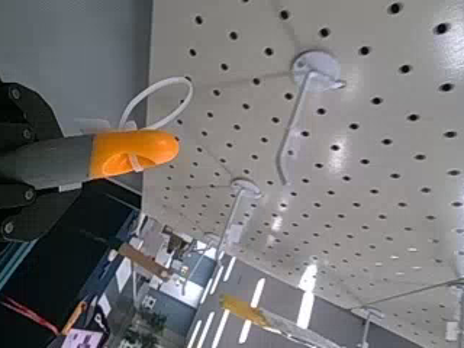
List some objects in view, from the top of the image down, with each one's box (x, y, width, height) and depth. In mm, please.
- white pegboard hook: [276, 51, 69, 135]; 225 mm
- white pegboard hook: [216, 178, 45, 77]; 373 mm

